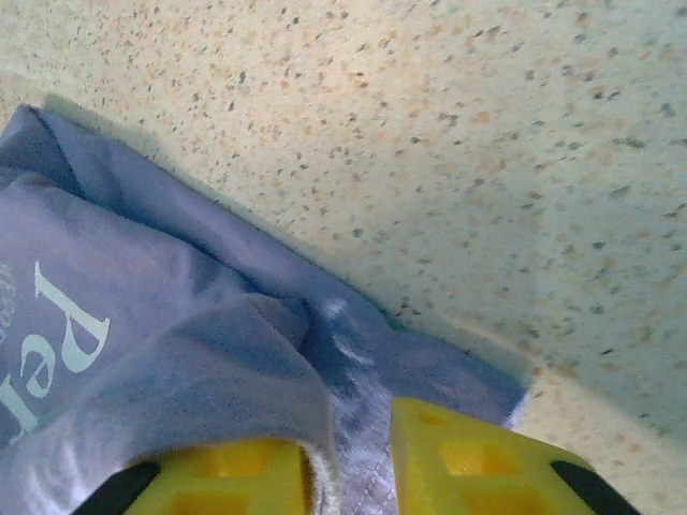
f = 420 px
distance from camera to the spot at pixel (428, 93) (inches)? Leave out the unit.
4.8
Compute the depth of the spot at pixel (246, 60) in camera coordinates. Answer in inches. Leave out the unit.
6.3
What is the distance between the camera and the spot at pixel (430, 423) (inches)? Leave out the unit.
3.0
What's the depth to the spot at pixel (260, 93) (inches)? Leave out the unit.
6.2
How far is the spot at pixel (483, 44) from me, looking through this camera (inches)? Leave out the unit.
4.5
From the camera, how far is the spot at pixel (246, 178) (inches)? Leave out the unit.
6.3
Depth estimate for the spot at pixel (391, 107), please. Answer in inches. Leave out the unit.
5.1
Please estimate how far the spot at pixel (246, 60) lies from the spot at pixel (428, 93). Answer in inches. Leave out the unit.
3.1
